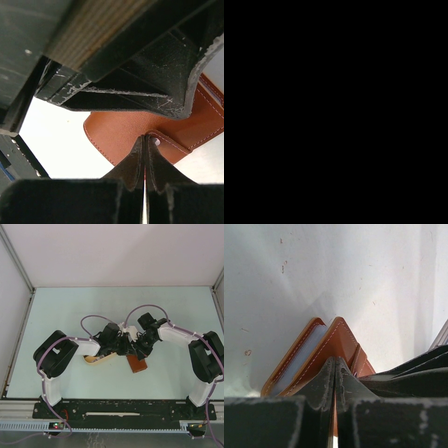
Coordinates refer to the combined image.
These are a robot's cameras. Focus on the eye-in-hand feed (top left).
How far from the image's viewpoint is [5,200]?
0.033m

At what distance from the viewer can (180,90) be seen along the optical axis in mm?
90

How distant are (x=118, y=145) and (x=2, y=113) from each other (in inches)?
4.22

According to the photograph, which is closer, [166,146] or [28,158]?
[166,146]

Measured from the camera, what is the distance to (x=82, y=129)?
0.216 m

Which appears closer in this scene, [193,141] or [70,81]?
[70,81]

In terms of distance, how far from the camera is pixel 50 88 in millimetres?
74

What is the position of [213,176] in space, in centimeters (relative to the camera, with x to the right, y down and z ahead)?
(9.0, 5.7, 16.5)

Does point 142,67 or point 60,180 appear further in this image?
point 142,67

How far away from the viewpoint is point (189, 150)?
14.0cm

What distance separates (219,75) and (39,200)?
13.3 centimetres

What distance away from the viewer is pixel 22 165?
298 millimetres

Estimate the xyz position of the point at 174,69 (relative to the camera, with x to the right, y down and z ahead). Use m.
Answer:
(0.025, -0.017, 0.077)

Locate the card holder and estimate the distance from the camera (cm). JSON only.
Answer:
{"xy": [113, 130], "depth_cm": 16.4}

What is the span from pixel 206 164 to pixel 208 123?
0.058m

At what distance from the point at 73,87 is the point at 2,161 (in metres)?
0.290

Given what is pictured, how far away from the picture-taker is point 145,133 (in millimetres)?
149

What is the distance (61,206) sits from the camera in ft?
0.103
